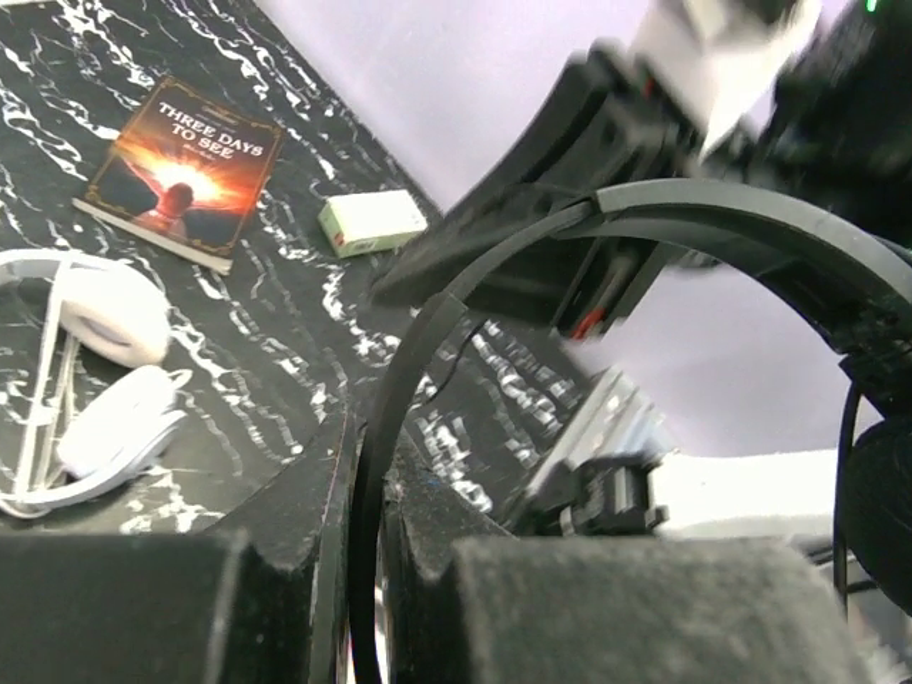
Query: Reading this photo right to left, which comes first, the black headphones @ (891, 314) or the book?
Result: the black headphones
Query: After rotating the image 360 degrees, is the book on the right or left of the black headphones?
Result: left
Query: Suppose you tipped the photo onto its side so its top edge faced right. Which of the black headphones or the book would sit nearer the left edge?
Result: the black headphones
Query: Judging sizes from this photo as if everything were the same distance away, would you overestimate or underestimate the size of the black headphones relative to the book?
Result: overestimate
